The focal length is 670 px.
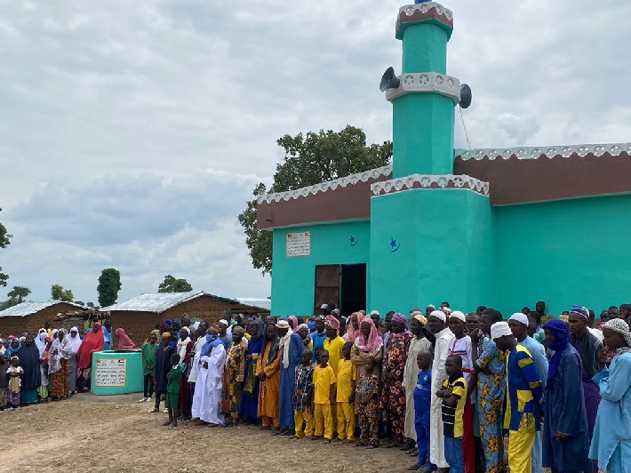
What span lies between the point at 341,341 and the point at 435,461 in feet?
8.93

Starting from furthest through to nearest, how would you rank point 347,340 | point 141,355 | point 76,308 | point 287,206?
1. point 76,308
2. point 287,206
3. point 141,355
4. point 347,340

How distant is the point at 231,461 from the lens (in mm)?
7763

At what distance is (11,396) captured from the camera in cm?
1345

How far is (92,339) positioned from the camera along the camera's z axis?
1502 centimetres

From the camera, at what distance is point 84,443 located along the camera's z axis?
948 cm

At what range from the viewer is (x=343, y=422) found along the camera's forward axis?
8425 millimetres

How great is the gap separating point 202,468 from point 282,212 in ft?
32.8

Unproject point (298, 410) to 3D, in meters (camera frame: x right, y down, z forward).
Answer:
(-0.22, 2.25, 8.77)

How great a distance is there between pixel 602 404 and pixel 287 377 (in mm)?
5145

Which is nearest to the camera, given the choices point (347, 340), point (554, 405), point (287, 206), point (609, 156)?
point (554, 405)

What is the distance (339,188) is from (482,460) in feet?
32.4

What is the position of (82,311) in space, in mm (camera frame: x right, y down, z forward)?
(-8230, 2657, 24523)

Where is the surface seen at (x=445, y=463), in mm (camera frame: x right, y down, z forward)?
(1231, 2143, 6309)

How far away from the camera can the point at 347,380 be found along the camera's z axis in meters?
8.32

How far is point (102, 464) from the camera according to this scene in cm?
807

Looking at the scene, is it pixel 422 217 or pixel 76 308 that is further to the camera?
pixel 76 308

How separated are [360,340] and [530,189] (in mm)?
6244

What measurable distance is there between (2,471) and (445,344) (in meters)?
5.48

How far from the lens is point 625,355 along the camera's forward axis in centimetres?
467

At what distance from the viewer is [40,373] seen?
13.9m

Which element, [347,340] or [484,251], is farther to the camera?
[484,251]

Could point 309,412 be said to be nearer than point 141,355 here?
Yes
